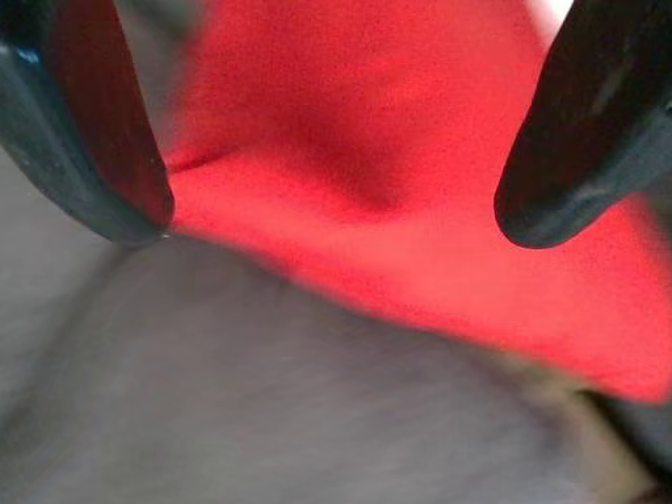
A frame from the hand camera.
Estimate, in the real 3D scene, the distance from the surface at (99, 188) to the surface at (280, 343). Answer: ~4.7 inches
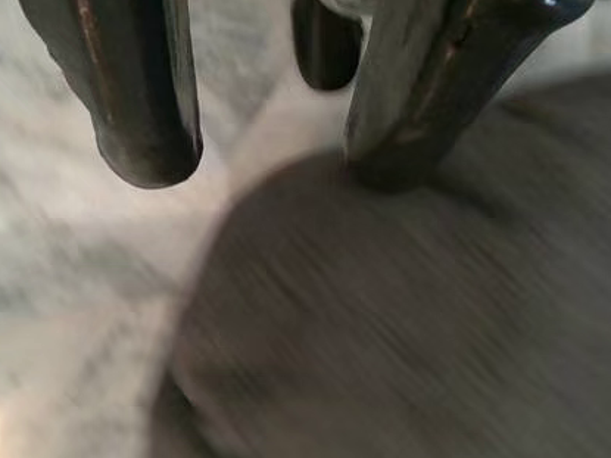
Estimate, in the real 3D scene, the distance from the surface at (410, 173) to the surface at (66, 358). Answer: ~25.5 inches
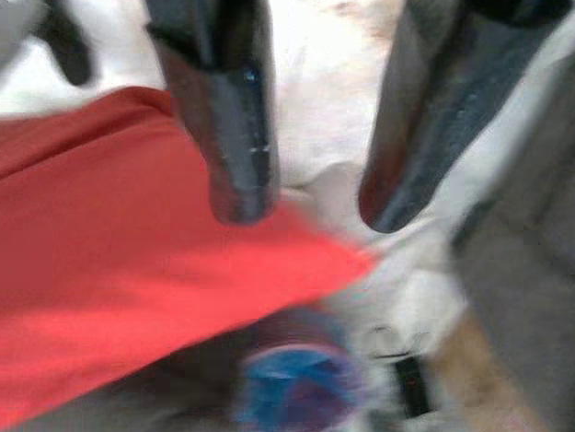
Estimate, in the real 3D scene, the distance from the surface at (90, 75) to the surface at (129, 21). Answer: ~4.7 inches
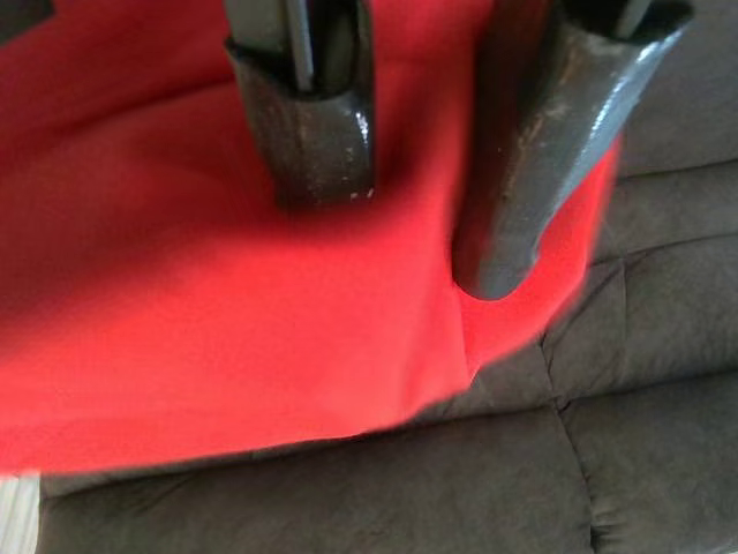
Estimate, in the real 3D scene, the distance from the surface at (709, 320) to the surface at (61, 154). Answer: ~31.4 inches
